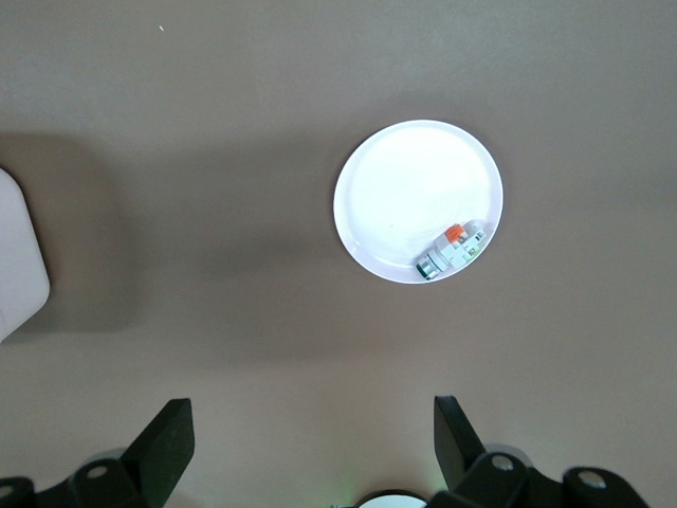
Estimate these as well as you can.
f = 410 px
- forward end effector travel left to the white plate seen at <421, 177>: 30.0 centimetres
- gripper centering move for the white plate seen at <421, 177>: 10.2 centimetres right and 11.2 centimetres up
